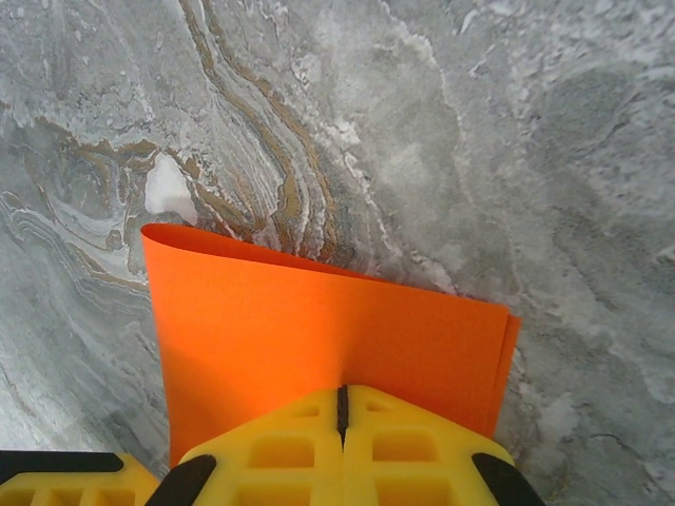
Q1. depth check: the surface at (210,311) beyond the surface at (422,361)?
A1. Yes.

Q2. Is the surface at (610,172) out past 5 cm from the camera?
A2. Yes.

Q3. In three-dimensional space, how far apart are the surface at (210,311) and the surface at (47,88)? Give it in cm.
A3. 9

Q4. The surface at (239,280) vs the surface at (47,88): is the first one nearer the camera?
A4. Yes.

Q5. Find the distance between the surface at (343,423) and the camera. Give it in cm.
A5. 7

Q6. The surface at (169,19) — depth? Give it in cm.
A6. 10

